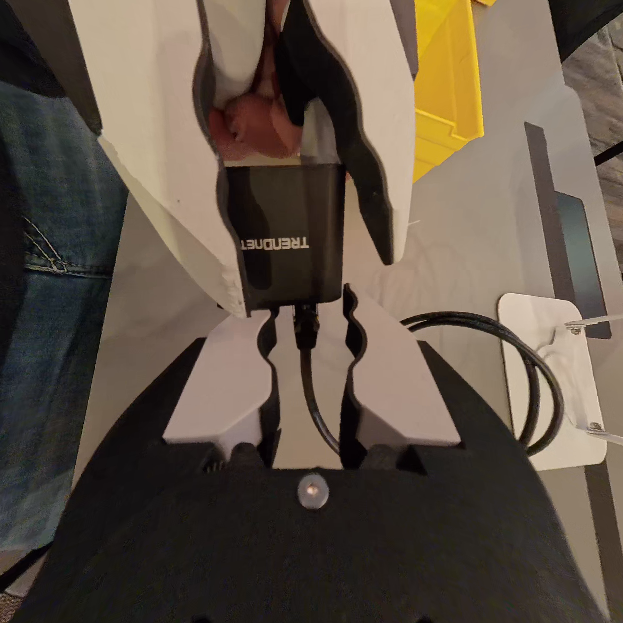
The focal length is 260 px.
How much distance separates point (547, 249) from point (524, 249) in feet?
0.173

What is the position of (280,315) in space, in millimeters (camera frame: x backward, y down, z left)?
(-271, 4, 32)

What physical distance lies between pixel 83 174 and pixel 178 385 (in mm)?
297

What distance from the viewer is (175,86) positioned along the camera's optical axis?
0.062 metres

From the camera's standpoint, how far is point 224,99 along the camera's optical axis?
109mm

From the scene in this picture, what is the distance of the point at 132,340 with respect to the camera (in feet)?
0.744

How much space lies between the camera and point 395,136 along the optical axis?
0.081m

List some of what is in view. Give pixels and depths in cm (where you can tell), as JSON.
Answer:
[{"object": "cord", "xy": [539, 371]}, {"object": "switch", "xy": [290, 229], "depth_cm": 9.2}, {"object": "yellow bin", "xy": [445, 84], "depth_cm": 31.1}]

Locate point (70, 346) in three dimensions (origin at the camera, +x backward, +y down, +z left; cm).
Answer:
(-23.2, 3.1, 21.4)

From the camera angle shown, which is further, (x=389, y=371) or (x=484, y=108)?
(x=484, y=108)

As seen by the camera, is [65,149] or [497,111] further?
[497,111]

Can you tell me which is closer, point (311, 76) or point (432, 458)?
point (432, 458)

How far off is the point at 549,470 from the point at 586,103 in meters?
2.963

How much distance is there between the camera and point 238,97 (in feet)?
0.357

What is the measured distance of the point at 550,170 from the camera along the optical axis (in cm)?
46.6

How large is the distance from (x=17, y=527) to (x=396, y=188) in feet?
1.243

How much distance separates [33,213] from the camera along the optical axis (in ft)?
0.734

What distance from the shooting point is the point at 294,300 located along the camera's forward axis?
103mm
